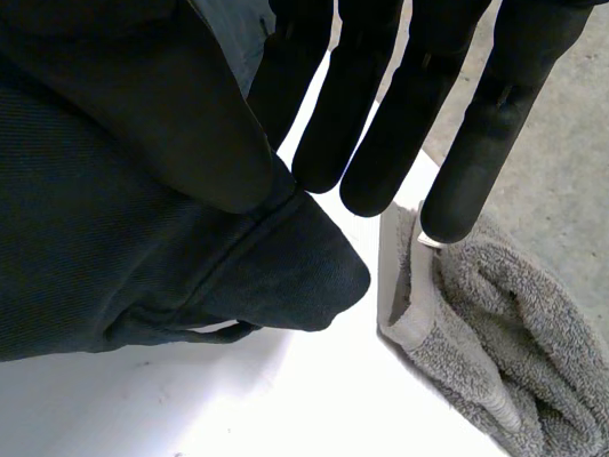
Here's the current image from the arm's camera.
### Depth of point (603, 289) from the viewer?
It's 68.5 centimetres away.

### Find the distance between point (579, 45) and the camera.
About 56.2 centimetres from the camera.

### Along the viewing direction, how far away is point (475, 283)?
Its depth is about 28.4 centimetres.

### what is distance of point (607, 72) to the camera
About 56.6 centimetres.

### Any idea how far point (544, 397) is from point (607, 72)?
It comes to 47.6 centimetres.

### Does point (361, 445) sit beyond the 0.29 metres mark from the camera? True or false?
False.

